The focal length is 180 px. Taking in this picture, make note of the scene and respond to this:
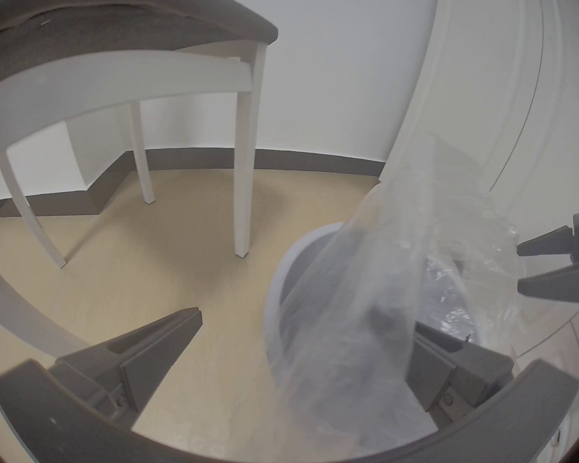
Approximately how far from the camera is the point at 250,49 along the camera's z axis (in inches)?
6.38

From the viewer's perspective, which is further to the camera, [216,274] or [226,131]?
[226,131]

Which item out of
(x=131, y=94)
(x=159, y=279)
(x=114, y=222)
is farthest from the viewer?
(x=114, y=222)

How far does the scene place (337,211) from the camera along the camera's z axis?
653 millimetres

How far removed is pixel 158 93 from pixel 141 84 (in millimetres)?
17

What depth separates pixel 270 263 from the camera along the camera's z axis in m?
0.441

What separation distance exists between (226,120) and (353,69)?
0.549m

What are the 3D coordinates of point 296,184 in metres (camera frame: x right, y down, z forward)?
(0.029, -0.192, 0.741)

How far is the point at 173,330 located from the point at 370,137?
1005 millimetres

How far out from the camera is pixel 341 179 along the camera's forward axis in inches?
34.06

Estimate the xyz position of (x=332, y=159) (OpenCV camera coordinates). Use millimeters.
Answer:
(212, -346, 846)

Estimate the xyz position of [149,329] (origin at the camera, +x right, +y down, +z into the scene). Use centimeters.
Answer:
(-5.7, 4.2, 5.9)

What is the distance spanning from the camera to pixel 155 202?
505mm

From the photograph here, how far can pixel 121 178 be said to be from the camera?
0.529 meters

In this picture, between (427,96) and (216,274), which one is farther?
(427,96)

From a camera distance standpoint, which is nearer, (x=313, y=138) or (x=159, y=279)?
(x=159, y=279)

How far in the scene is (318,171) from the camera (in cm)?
86.9

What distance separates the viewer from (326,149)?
80.1 centimetres

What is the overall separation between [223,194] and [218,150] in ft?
0.717

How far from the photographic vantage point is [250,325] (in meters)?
0.326

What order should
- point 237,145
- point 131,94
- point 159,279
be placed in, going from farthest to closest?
point 159,279
point 237,145
point 131,94

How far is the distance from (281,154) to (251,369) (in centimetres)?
75.4

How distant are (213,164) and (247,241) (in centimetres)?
47.0
